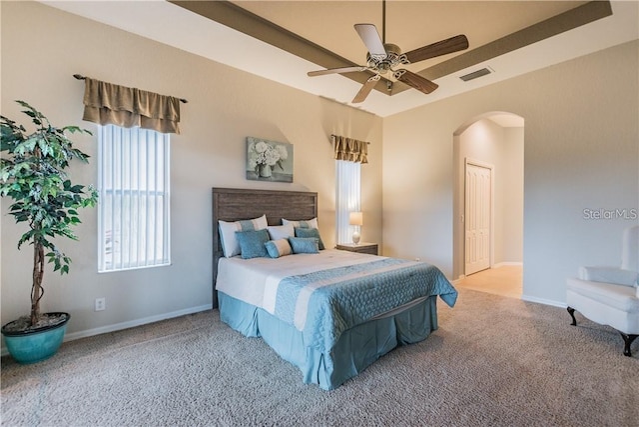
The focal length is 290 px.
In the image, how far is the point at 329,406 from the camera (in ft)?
6.04

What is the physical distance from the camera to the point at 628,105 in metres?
3.23

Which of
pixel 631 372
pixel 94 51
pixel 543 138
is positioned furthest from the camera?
pixel 543 138

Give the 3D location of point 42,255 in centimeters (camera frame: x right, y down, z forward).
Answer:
(-231, 35, 242)

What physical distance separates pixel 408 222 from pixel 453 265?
1.07m

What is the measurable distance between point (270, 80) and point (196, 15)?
4.80 feet

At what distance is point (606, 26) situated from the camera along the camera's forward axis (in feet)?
9.66

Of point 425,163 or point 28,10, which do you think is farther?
point 425,163

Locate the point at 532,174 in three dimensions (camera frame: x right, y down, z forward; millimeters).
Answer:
(2879, -526, 3914)

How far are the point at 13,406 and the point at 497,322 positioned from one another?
13.6 feet

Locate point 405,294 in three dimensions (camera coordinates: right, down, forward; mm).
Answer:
(766, 717, 2570)

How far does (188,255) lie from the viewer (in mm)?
3463

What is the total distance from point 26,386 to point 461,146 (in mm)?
6034

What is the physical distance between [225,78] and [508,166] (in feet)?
20.3

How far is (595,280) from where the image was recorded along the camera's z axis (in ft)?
9.75

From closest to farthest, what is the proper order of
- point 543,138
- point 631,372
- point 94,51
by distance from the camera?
point 631,372 → point 94,51 → point 543,138

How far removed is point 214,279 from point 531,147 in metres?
4.53

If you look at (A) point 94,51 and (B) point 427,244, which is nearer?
(A) point 94,51

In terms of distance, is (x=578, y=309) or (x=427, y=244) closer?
(x=578, y=309)

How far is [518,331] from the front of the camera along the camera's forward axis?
9.71 feet

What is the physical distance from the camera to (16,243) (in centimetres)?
253

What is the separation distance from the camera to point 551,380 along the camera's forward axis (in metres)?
2.11

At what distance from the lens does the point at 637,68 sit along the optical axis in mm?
3166
